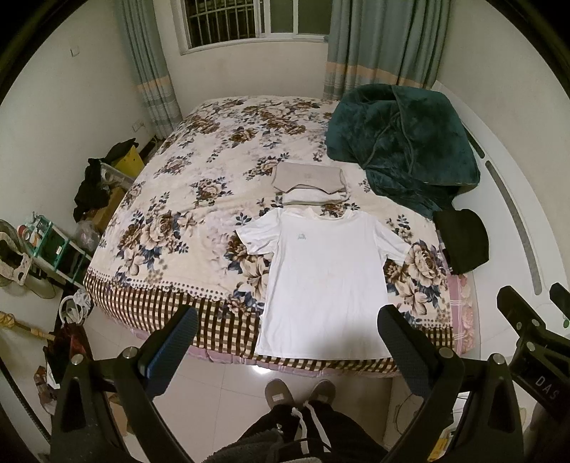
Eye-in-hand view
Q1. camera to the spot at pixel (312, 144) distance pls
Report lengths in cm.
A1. 100 cm

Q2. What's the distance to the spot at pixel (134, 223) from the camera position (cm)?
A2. 76 cm

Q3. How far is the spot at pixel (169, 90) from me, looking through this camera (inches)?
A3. 61 in

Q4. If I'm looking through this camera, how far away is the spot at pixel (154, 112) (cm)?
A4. 172 cm

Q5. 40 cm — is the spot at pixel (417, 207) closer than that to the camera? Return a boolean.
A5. false

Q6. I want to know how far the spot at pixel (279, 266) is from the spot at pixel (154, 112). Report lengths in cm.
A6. 228 cm

